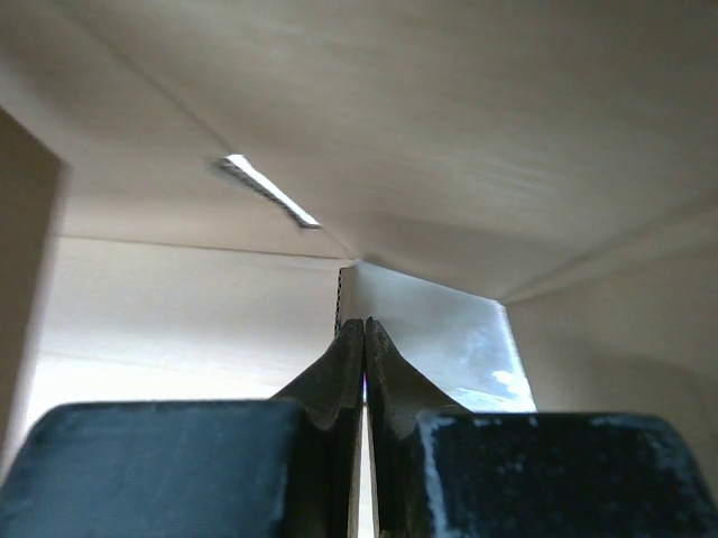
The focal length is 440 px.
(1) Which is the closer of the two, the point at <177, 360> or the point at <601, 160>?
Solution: The nearer one is the point at <601, 160>.
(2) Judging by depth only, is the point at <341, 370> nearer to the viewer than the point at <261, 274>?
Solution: yes
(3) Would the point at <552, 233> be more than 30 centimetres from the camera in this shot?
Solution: no
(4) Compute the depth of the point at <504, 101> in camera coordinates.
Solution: I'd say 7.3 centimetres.
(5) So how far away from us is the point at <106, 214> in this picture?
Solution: Looks like 17.0 centimetres.
